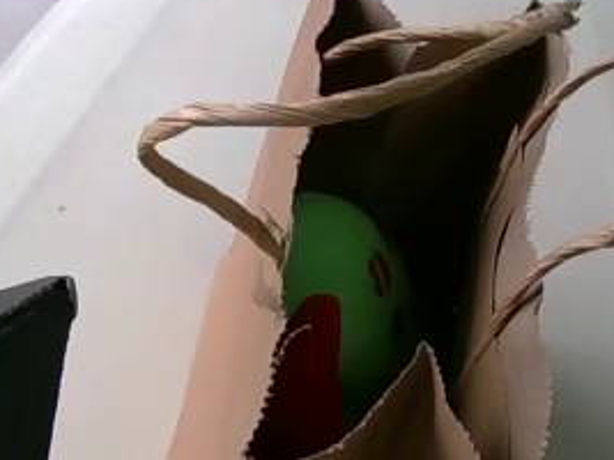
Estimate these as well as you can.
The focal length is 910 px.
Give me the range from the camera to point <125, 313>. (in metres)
0.336 meters
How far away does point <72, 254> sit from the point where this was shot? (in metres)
0.357 meters
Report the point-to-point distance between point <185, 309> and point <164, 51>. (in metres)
0.192 meters
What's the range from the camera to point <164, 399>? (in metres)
0.309 meters
